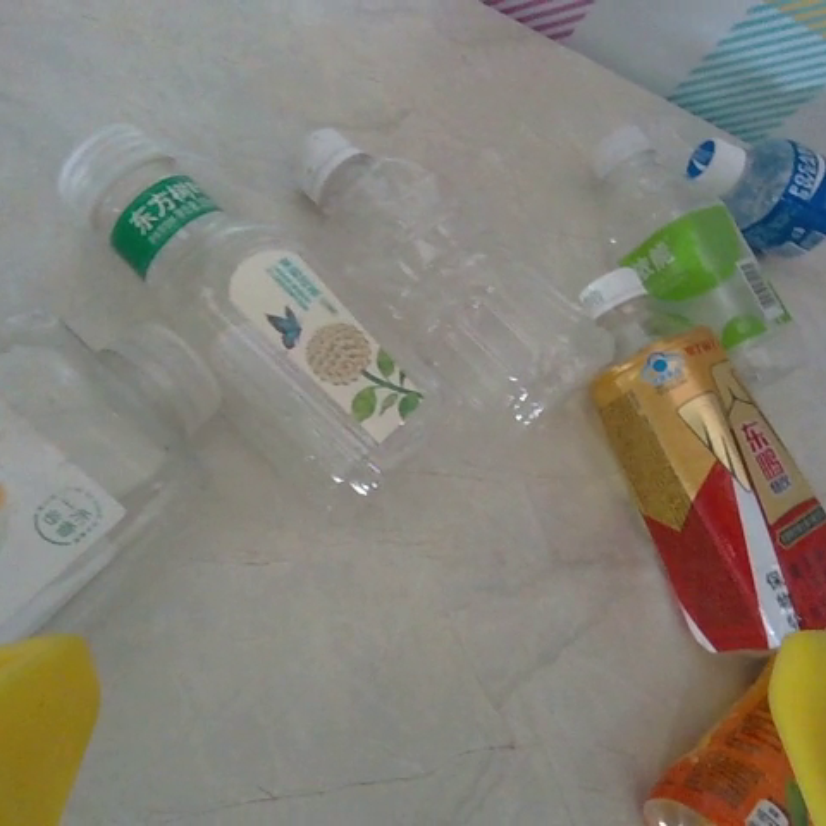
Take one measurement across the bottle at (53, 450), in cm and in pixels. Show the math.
Actual size ≈ 8.8 cm
Edge pixels: (53, 319), (53, 613)
Apparent size = 613 - 319 = 294 px
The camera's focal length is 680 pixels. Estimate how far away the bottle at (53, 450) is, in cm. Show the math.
Depth = focal length * actual size / apparent size = 680 * 8.8 / 294 = 20.4 cm
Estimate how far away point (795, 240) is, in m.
0.42
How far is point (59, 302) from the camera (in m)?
0.26
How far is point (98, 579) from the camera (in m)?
0.19
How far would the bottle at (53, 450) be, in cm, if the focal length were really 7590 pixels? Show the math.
Depth = focal length * actual size / apparent size = 7590 * 8.8 / 294 = 227.2 cm
